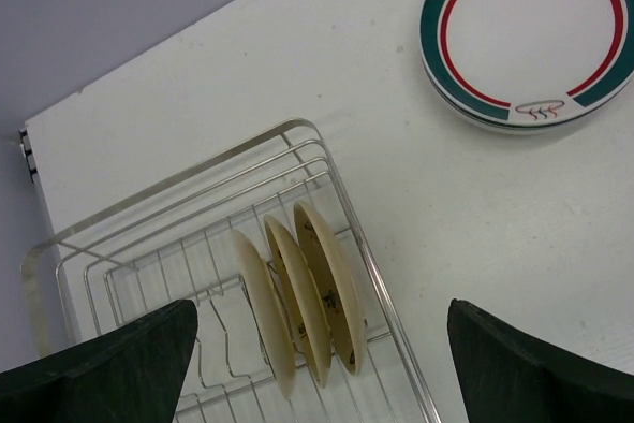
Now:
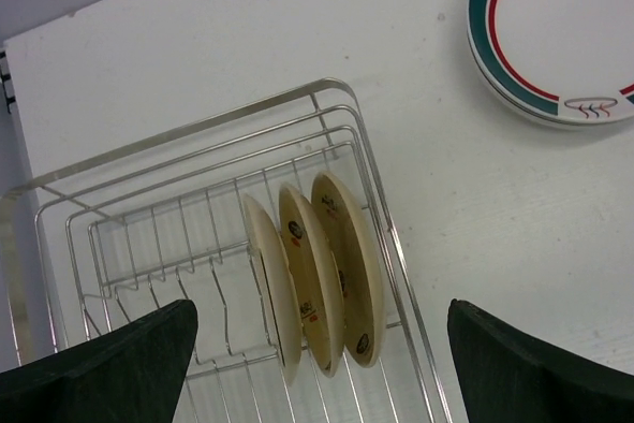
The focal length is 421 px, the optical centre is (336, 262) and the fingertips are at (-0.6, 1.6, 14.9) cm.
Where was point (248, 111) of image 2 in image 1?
[231, 154]
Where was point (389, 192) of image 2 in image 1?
[369, 212]
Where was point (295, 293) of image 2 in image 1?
[282, 312]
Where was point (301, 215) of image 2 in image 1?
[276, 241]
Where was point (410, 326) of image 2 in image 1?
[398, 337]
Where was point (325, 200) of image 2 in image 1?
[307, 226]
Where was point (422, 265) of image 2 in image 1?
[407, 277]
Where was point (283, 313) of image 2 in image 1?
[269, 329]
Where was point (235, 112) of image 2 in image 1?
[220, 156]
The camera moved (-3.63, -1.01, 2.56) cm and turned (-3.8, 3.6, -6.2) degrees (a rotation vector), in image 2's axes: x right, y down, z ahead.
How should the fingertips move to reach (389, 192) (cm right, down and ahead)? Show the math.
Same point in image 1: (369, 212)
Lens distortion: small
Without the rotation = (369, 212) rotated by (3.8, -3.6, 6.2) degrees = (349, 186)
Shift in x = 349 - 389 = -40 px
Pixels from centre = 349 - 336 = 13 px
Depth = (focal length * move right - pixels from centre * move ahead) / shift = (421 * (-3.63) - 13 * 2.56) / (-40) = (-1528.23 - 33.28) / (-40) = -1561.51 / (-40) = 39.0 cm
Right of the camera = (x - centre x) * depth / focal length = (389 - 336) * 39.0 / 421 = 4.9 cm
Down from the camera = (y - centre y) * depth / focal length = (192 - 262) * 39.0 / 421 = -6.5 cm
Offset = (right, down, depth) - fingertips = (4.9, -6.5, 39.0) - (-0.6, 1.6, 14.9) = (5.5, -8.1, 24.1) cm
Is that point where the fingertips would close? no
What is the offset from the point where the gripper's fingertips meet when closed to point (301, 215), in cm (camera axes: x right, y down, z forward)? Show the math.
Same point in image 1: (276, 241)
Lens distortion: small
Without the rotation = (276, 241) rotated by (3.8, -3.6, 6.2) degrees = (253, 205)
Shift in x = 253 - 301 = -48 px
Pixels from centre = 253 - 336 = -83 px
Depth = (focal length * move right - pixels from centre * move ahead) / shift = (421 * (-3.63) - (-83) * 2.56) / (-48) = (-1528.23 - (-212.48)) / (-48) = -1315.75 / (-48) = 27.4 cm
Right of the camera = (x - centre x) * depth / focal length = (301 - 336) * 27.4 / 421 = -2.3 cm
Down from the camera = (y - centre y) * depth / focal length = (215 - 262) * 27.4 / 421 = -3.1 cm
Offset = (right, down, depth) - fingertips = (-2.3, -3.1, 27.4) - (-0.6, 1.6, 14.9) = (-1.7, -4.7, 12.5) cm
Is that point where the fingertips would close? no
